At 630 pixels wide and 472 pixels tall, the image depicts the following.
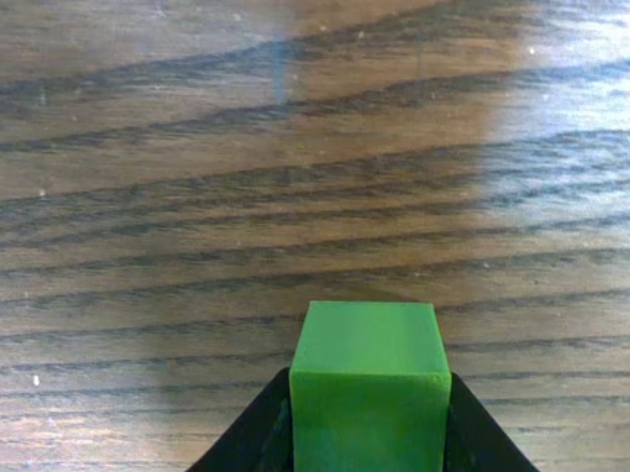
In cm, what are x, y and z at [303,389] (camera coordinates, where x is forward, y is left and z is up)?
(7.4, 0.2, -2.4)

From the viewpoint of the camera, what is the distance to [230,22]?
8.8 cm

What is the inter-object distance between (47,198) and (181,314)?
0.116ft

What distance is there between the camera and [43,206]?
0.103 meters

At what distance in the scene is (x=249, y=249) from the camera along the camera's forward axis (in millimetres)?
100

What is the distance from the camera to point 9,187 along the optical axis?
0.337 feet

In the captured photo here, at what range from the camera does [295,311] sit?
0.102m

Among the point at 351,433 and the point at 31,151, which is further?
the point at 31,151

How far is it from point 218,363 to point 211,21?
0.070 meters

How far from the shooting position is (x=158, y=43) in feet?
0.298

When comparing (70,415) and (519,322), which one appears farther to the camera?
(70,415)

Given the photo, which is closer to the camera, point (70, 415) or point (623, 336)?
point (623, 336)

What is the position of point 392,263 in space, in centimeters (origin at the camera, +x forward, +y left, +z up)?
(9.7, -1.6, -0.6)

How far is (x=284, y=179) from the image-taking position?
94 millimetres

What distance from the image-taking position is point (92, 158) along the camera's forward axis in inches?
3.88

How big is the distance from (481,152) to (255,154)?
0.141 feet

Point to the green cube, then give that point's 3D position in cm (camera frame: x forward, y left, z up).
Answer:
(369, 377), at (7.3, -0.8, -2.2)

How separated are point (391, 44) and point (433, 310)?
51 mm
